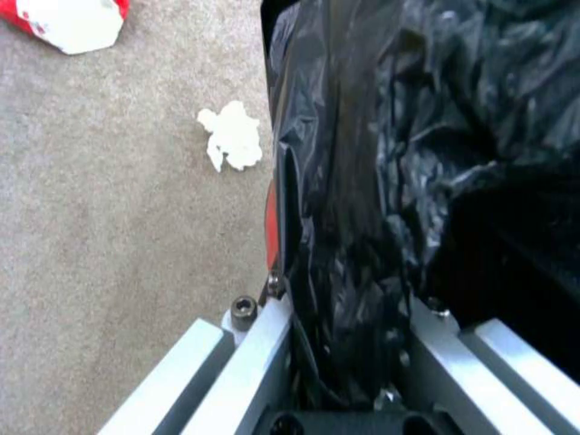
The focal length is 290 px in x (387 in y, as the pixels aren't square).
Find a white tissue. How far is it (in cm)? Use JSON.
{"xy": [234, 139], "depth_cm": 41.5}
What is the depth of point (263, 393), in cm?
9.5
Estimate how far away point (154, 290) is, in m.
0.332
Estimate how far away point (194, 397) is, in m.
0.095
